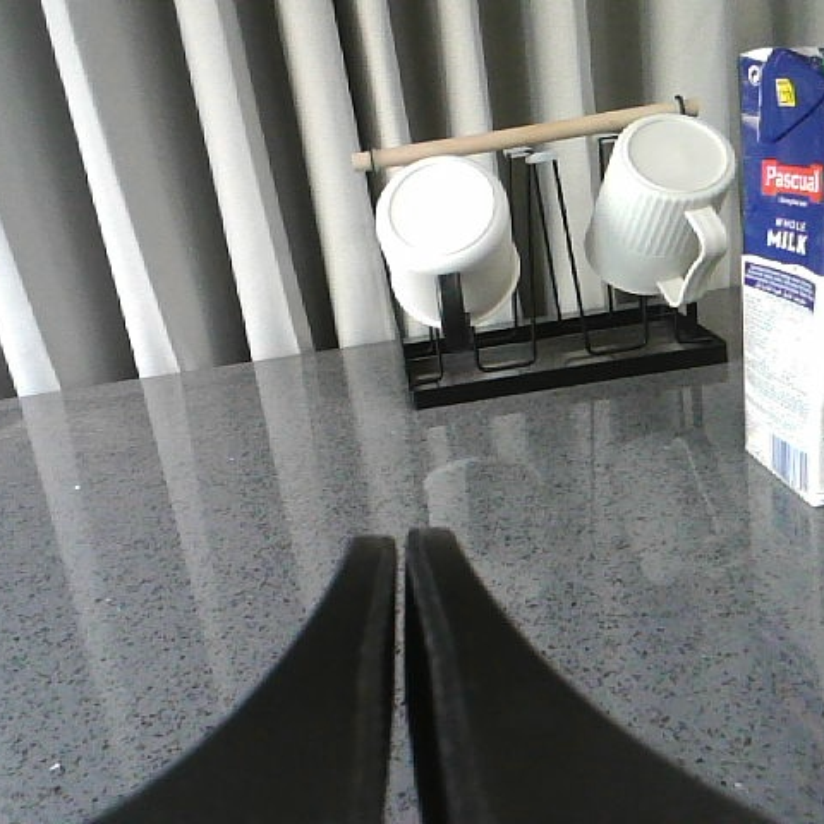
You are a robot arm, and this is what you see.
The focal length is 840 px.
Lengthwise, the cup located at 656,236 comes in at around 12 cm.
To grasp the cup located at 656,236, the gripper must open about 8 cm.
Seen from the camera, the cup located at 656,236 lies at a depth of 54 cm.
